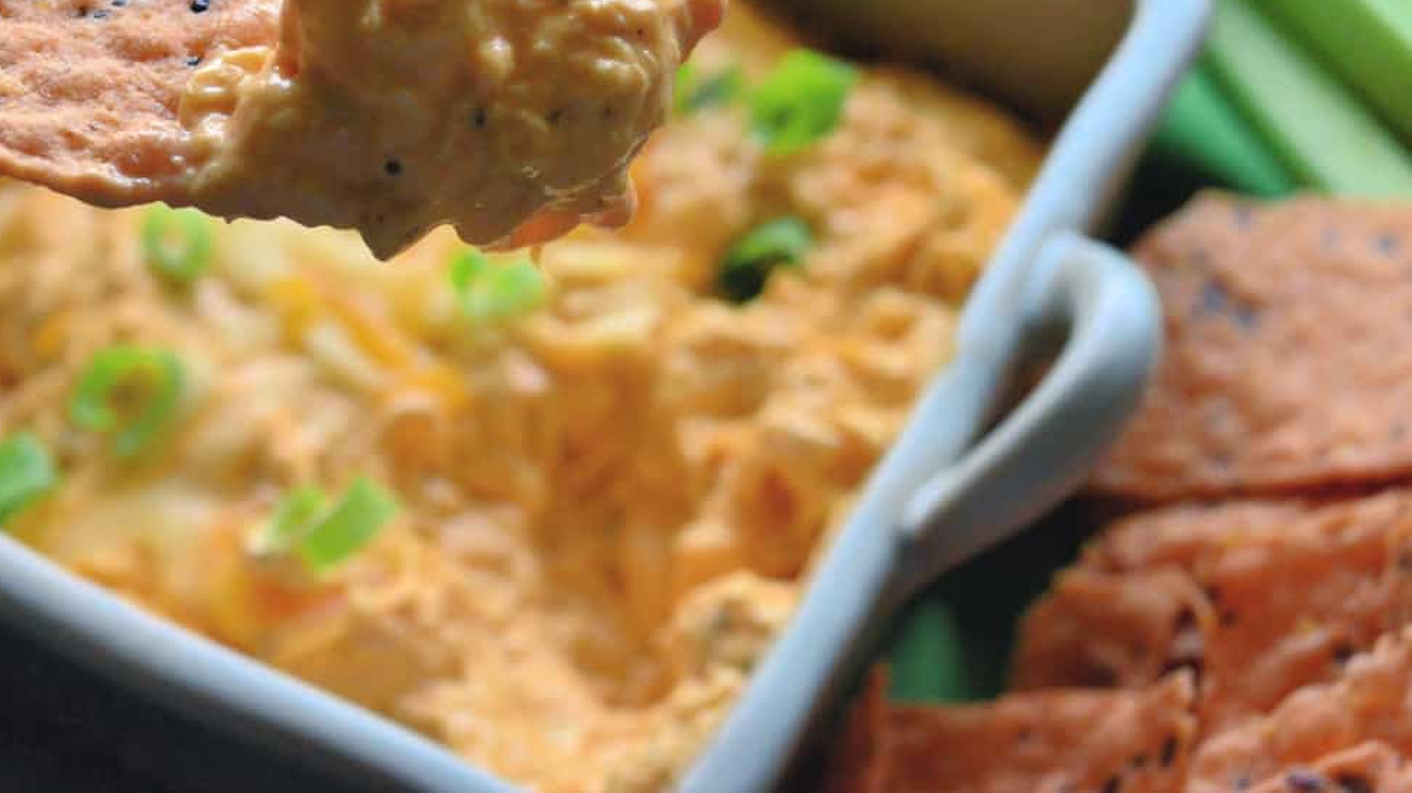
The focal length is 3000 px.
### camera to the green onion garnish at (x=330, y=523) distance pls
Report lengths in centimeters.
30.4 cm

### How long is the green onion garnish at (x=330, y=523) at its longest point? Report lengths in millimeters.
13 mm

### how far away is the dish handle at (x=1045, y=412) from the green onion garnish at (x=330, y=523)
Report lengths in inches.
2.9 in

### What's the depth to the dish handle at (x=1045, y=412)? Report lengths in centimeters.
29.0 cm

